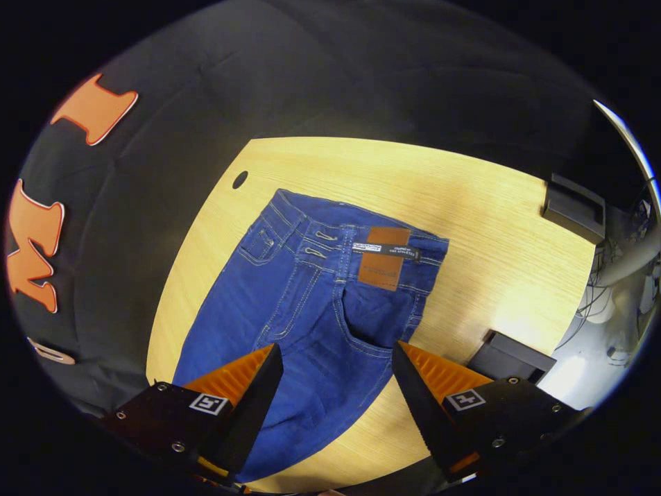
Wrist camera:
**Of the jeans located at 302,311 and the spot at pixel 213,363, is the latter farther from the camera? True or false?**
True

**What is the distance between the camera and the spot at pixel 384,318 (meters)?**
0.190 m

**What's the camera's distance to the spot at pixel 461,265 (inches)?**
7.7 in

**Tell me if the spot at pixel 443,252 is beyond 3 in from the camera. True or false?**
True

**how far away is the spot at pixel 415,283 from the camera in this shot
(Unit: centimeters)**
17.7 cm

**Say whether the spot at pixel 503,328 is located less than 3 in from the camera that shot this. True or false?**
False

